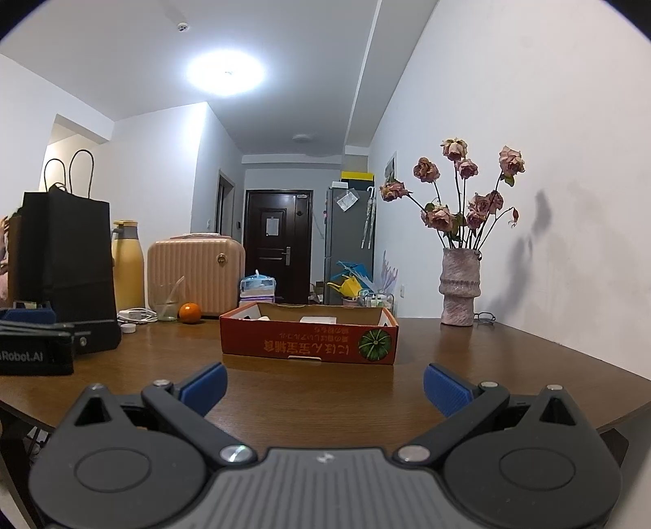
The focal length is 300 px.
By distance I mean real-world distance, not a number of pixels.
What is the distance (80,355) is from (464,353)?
0.783m

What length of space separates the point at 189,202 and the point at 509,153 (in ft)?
9.722

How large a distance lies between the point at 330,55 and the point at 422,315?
7.405 feet

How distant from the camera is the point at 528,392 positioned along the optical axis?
1.231 feet

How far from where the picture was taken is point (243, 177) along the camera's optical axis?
4.906 metres

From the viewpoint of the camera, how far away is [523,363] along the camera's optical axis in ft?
1.659

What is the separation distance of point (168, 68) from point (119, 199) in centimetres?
158.2

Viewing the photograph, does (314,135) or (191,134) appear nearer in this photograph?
(191,134)

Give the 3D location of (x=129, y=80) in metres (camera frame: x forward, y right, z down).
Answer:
(1.928, -1.946, -2.101)

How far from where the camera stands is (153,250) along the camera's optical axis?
2.648 ft

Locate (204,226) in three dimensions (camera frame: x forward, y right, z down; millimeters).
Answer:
(3252, -1427, -779)

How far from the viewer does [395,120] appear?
235.3 cm

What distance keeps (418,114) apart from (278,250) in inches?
144.52

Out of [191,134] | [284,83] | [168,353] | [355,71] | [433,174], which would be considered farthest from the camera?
[191,134]

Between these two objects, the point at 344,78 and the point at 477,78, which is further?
the point at 344,78

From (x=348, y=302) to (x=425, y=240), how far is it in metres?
1.457

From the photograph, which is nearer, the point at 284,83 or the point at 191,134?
the point at 284,83

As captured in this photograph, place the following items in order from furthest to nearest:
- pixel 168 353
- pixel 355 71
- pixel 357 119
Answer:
pixel 357 119, pixel 355 71, pixel 168 353

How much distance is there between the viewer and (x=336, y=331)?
1.719 feet

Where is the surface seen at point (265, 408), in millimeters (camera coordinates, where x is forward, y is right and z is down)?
(347, -75, 141)

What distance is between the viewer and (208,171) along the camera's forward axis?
318.9cm

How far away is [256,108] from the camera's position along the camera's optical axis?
117.97 inches

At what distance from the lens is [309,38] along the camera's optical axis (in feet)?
5.786
